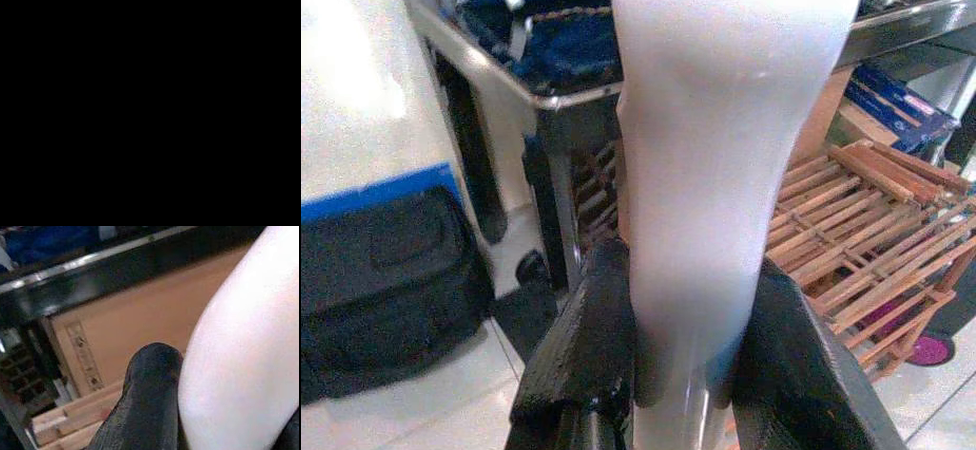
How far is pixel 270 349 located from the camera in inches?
2.28

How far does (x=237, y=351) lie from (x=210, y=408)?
0.038ft

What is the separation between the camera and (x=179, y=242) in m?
0.62

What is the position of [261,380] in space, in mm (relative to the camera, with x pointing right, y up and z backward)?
(18, -7, -60)

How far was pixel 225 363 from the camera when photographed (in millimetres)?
60

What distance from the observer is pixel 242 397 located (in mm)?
61

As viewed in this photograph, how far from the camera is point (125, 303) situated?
2.156 ft

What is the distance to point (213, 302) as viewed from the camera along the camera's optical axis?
0.07 meters

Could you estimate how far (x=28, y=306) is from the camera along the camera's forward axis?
1.933 feet

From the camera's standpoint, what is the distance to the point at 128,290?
645 mm

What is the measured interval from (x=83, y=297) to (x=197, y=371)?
1.848ft

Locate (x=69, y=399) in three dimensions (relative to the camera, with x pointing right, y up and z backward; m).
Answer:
(-0.156, -0.120, -0.780)

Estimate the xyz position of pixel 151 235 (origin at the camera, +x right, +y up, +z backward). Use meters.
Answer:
(0.004, 0.158, -0.598)

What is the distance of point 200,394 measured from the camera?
0.06 metres
